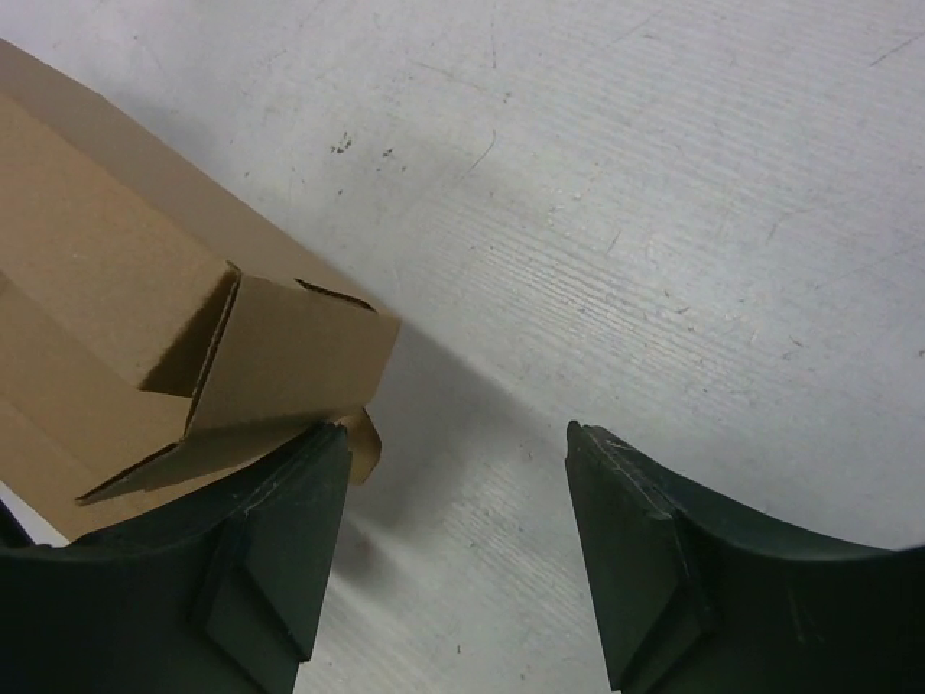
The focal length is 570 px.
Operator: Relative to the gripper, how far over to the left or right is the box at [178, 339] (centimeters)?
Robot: 4.8 left
